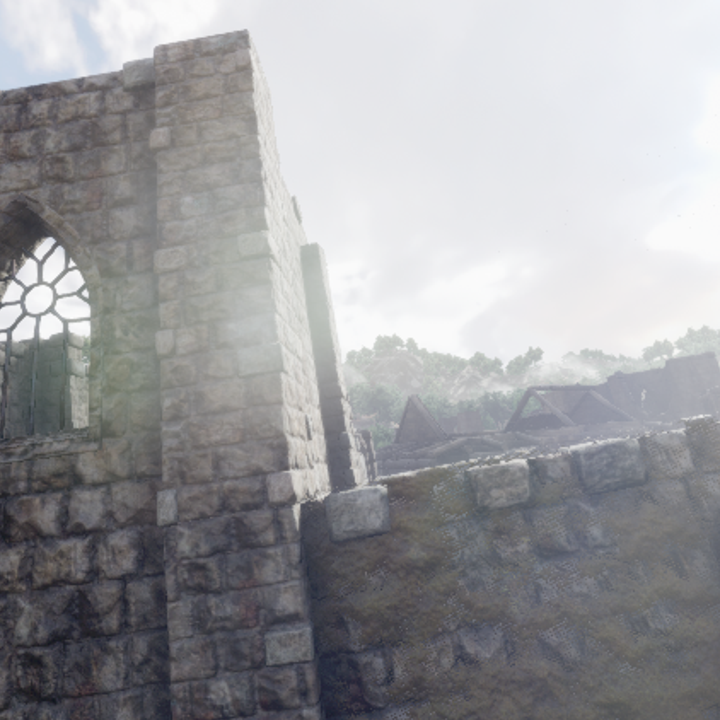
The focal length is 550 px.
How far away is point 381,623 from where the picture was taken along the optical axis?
5.59 m

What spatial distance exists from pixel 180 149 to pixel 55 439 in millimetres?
3674

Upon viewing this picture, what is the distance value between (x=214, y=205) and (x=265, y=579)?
13.3 ft

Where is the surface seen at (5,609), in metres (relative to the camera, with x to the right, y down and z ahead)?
(-3.55, 2.45, 5.83)

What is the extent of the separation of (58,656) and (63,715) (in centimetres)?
50

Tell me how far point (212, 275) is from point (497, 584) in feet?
14.2

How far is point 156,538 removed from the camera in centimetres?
589

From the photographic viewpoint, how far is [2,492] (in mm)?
6078

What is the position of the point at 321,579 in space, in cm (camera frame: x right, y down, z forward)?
(-39, 211, 572)

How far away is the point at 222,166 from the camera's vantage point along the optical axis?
20.9 ft

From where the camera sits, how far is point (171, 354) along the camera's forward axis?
19.4ft

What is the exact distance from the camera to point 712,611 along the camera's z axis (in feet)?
17.8

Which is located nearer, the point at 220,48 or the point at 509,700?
the point at 509,700

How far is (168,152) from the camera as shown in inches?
255

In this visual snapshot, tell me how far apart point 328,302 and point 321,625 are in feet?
22.5

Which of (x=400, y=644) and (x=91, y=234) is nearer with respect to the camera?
(x=400, y=644)

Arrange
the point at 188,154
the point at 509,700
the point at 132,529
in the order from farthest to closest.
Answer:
the point at 188,154, the point at 132,529, the point at 509,700

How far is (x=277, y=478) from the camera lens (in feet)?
18.3

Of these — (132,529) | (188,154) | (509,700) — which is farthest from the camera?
(188,154)

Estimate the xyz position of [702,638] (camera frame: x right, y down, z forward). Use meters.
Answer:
(3.12, 2.50, 5.37)

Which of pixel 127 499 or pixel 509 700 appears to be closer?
pixel 509 700

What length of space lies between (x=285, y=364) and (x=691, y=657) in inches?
184

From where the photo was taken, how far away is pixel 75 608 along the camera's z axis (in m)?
5.79
